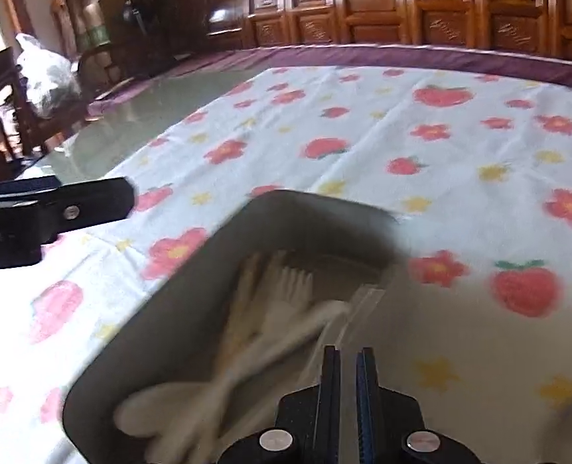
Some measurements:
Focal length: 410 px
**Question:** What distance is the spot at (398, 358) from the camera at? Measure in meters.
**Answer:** 0.218 meters

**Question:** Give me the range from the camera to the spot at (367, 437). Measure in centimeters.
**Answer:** 7.9 centimeters

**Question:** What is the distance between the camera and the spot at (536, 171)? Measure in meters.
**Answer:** 0.323 meters

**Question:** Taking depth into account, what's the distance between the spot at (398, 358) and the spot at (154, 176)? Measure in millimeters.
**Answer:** 386 millimeters

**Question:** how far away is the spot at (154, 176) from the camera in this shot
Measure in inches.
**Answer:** 19.5 inches

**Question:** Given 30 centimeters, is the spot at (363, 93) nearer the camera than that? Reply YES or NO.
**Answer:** NO

